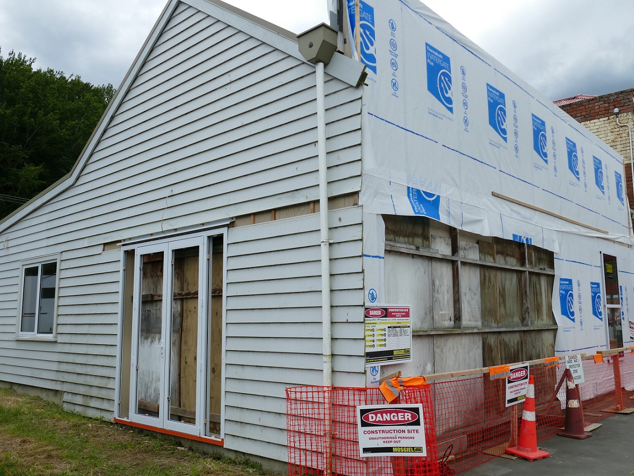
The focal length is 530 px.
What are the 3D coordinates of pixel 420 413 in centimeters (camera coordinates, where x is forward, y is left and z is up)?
(479, -95, -159)

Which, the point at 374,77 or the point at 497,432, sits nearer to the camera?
the point at 374,77

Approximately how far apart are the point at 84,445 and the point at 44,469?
123cm

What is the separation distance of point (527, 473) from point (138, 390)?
551cm

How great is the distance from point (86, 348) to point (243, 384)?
4.11 m

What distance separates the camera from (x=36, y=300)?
10.8m

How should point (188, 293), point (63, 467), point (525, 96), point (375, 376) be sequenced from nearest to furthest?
point (375, 376) → point (63, 467) → point (188, 293) → point (525, 96)

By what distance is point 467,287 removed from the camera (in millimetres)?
7073

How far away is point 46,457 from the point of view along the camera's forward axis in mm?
6485

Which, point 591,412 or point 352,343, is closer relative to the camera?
point 352,343

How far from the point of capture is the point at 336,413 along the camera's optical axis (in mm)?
5231

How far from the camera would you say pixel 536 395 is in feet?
25.6

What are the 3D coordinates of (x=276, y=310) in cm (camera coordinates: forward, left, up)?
(604, 46, -82)

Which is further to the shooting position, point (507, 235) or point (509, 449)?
point (507, 235)

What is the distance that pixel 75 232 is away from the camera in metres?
9.87

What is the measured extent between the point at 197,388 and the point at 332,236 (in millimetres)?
2864

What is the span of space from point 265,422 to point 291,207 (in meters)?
2.43

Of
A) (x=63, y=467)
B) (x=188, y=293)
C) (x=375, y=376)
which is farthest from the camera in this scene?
(x=188, y=293)

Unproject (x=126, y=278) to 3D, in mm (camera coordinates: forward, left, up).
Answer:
(8468, 3005, -640)

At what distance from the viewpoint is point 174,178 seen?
7.86 meters

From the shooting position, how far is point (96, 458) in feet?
21.3

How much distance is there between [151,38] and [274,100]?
3.46 meters

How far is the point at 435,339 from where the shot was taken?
20.5 feet
